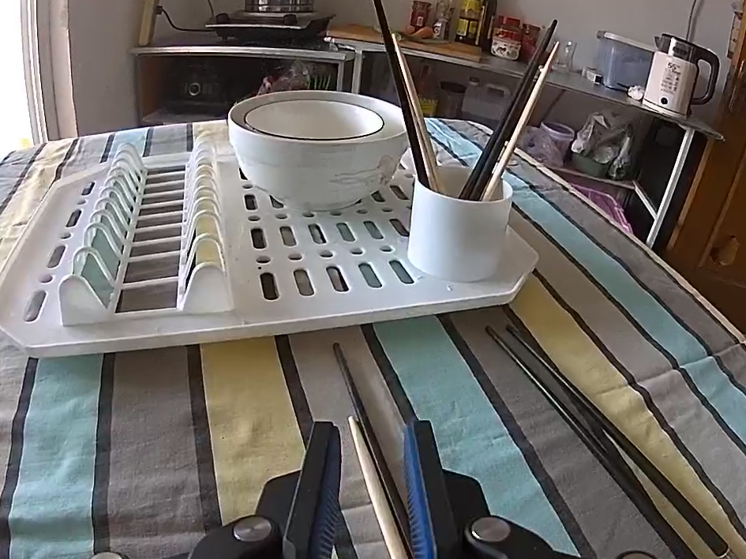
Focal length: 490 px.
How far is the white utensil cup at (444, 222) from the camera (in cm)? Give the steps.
Physical span ≈ 6.6 cm
Opposite edges: (410, 219), (507, 228)
Span in the image = √((507 − 410)² + (228 − 219)²) = 97 px
Distance from the camera = focal length × physical span / span in the image = 490 × 6.6 / 97 = 33.3 cm
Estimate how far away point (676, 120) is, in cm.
110.7
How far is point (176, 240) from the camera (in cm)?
34.0
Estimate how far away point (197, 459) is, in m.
0.208
